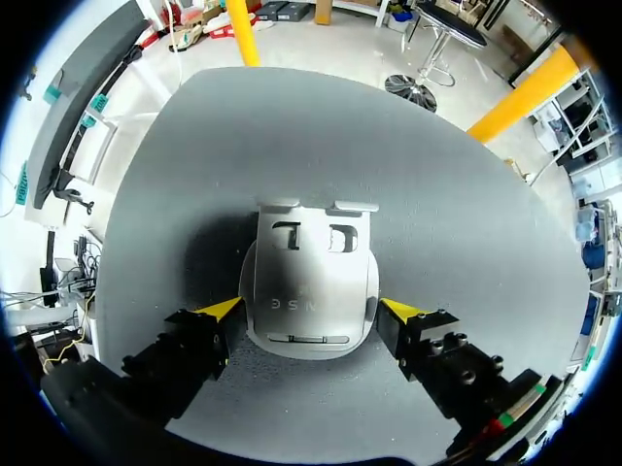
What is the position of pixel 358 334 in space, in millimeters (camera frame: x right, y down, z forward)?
(24, 57, 98)

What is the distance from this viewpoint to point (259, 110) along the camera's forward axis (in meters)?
0.13

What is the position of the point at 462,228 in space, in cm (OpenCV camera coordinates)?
(11.3, 0.0, 12.5)

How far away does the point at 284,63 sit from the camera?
3.381ft

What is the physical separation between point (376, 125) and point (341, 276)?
11.0 centimetres

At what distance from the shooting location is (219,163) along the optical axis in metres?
0.13

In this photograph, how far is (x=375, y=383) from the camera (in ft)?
0.36

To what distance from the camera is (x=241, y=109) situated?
0.435 feet

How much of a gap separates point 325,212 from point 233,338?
80 millimetres

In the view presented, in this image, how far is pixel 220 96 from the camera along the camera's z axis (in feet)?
0.44

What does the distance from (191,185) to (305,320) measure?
0.12 metres

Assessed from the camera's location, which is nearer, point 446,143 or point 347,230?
point 347,230

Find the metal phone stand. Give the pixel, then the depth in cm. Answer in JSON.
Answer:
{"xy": [309, 277], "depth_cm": 10.1}

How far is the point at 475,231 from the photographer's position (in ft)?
0.41

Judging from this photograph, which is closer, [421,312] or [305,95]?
[421,312]

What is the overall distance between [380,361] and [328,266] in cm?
8.1

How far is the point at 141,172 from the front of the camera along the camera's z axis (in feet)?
0.41

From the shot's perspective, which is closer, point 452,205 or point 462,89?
point 452,205
